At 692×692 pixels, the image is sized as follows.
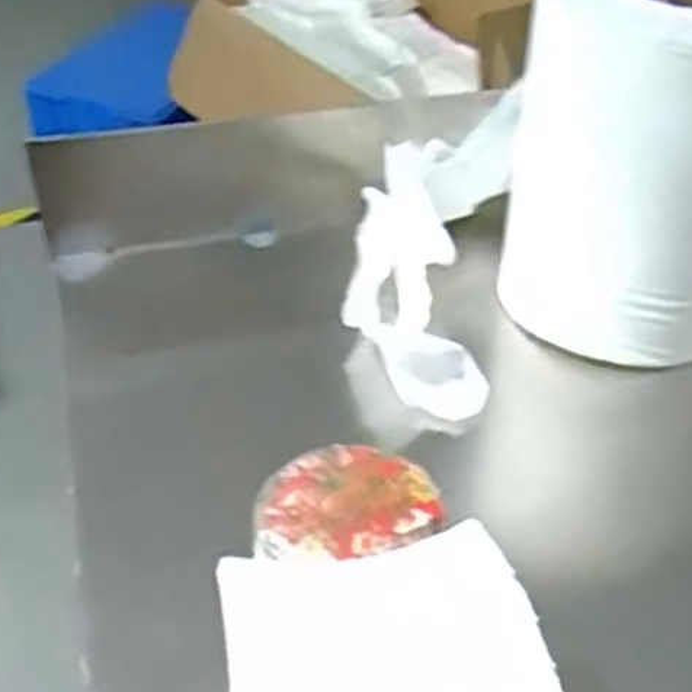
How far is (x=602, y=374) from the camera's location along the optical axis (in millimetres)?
711

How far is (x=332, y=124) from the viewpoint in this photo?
77.4 centimetres

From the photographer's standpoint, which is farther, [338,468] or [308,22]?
[308,22]

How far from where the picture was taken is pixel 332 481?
499 millimetres

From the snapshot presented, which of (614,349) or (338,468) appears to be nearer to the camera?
(338,468)

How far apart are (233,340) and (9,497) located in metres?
1.095

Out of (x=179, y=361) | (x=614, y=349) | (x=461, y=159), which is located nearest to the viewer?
(x=614, y=349)

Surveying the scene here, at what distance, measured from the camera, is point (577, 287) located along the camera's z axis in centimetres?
70.2

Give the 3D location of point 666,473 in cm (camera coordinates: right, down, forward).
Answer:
(22.9, 9.1, 74.9)

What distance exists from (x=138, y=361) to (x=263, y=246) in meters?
0.135

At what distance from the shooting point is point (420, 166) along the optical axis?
0.765 meters

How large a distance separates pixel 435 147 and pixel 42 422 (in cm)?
122.5

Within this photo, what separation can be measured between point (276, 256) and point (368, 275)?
0.116 meters

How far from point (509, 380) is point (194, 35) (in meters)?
1.504

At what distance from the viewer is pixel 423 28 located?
6.929 ft

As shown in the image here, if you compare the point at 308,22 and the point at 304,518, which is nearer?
the point at 304,518

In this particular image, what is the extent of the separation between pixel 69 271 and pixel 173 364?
130 millimetres

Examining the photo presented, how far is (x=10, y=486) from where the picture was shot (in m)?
1.826

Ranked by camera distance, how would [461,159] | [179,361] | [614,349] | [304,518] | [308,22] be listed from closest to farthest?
[304,518]
[614,349]
[461,159]
[179,361]
[308,22]

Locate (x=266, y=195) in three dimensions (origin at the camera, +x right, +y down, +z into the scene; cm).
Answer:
(-5.9, -11.2, 79.6)

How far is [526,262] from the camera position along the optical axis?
748 millimetres

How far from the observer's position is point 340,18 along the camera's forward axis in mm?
2125

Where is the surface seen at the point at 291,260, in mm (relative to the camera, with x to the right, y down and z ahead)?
(-41, -64, 800)
